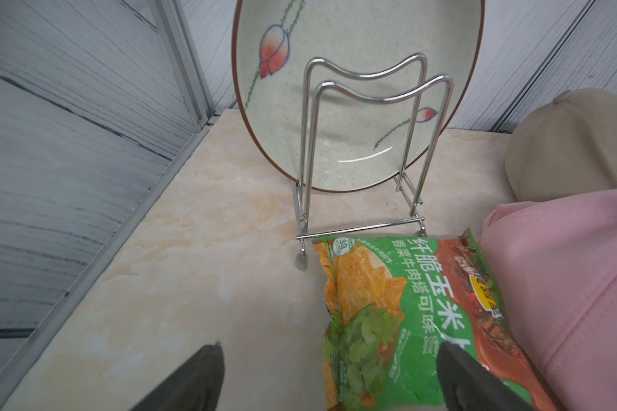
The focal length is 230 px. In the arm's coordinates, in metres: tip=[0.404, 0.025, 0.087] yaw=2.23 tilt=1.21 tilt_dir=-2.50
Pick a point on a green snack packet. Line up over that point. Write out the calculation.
Green snack packet: pixel (413, 291)
Where the gripper would land: (318, 386)
Gap right in the picture ≈ 0.058 m
Gap up in the picture ≈ 0.041 m
Picture right, in the arm's axes = (cos(yaw), sin(yaw)) = (cos(2.23), sin(2.23)) = (-0.612, 0.790)
Picture up, in the arm's axes = (-sin(yaw), cos(yaw)) = (-0.790, -0.612)
Move = gap right × picture right + gap up × picture up = 0.058 × (-0.612, 0.790) + 0.041 × (-0.790, -0.612) = (-0.068, 0.021) m
New position = tip + move = (0.404, 0.025) + (-0.068, 0.021) = (0.336, 0.046) m
Length of the move = √((-0.068)² + 0.021²) = 0.071 m
Lined up before moving (within 0.02 m)? 0.071 ≥ 0.02, so no
